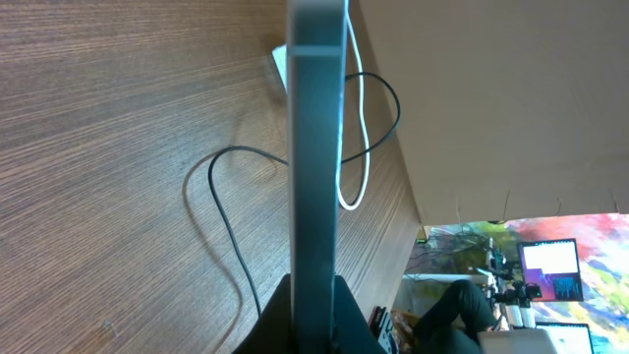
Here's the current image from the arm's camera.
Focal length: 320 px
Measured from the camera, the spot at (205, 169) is 14 in away.
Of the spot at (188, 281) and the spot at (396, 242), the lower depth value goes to the spot at (188, 281).
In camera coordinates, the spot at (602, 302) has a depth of 82 in.
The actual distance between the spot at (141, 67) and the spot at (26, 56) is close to 3 in.
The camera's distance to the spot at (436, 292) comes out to 87 in.
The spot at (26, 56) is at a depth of 9 in.
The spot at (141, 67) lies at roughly 12 in from the camera.
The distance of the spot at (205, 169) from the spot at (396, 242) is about 22 in.
